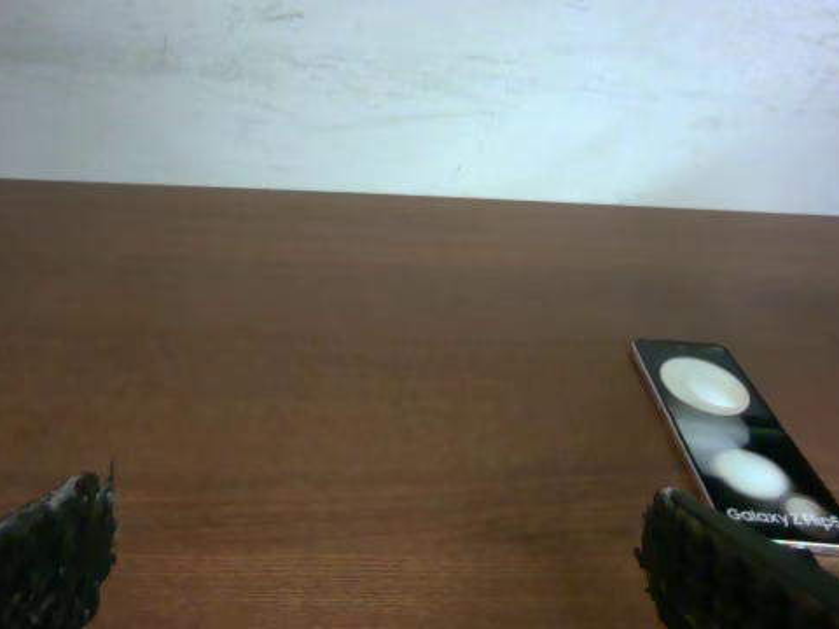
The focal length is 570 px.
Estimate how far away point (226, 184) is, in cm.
60.4
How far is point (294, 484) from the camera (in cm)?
30.3
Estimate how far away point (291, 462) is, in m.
0.315
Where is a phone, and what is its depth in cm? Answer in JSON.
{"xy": [762, 486], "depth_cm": 31.4}
